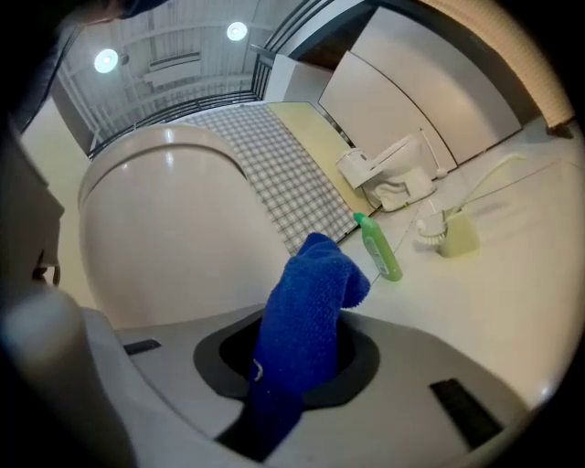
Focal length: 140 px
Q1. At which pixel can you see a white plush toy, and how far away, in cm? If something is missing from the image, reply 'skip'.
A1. skip

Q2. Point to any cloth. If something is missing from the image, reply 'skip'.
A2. [306, 321]

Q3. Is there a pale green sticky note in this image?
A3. no

